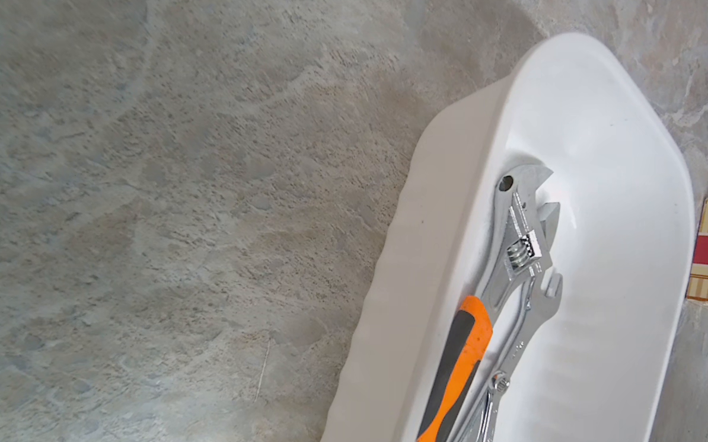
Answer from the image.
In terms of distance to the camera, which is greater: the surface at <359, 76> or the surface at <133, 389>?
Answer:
surface at <359, 76>
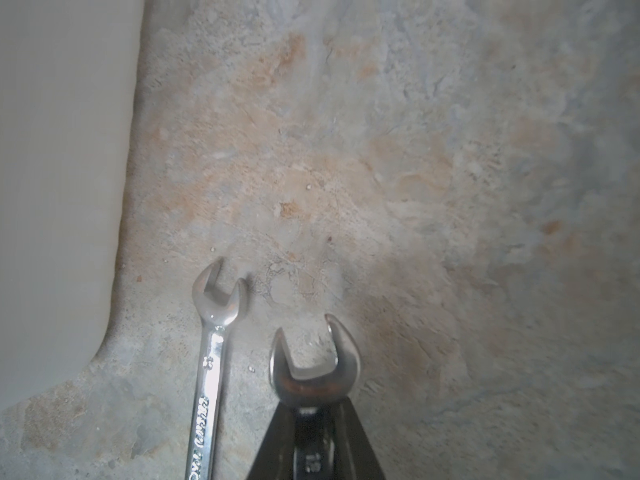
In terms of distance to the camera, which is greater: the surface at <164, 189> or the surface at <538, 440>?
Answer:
surface at <164, 189>
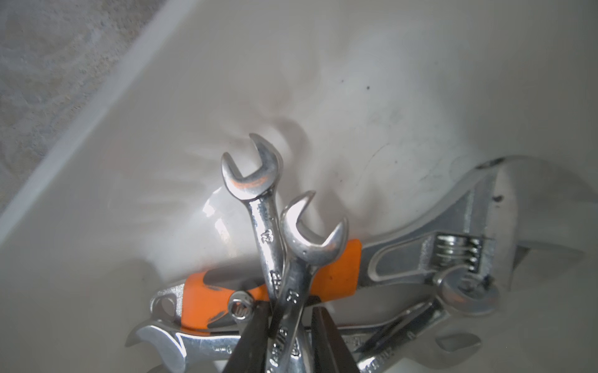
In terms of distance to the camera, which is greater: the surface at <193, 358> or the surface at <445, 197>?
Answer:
surface at <193, 358>
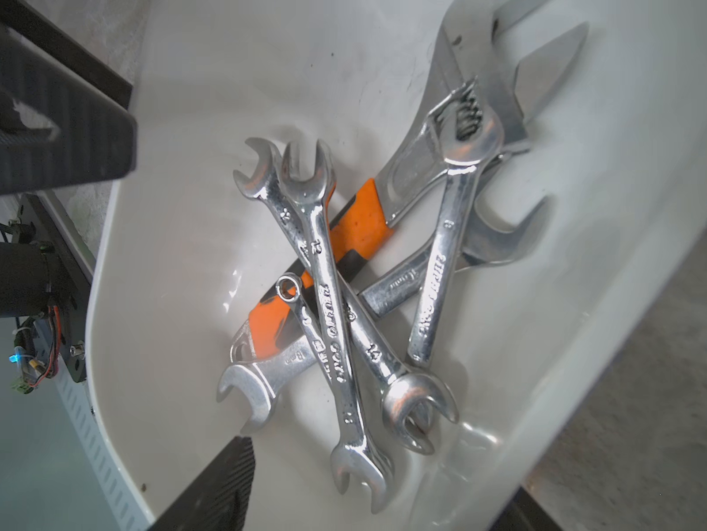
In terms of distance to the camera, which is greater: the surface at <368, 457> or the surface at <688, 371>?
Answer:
surface at <368, 457>
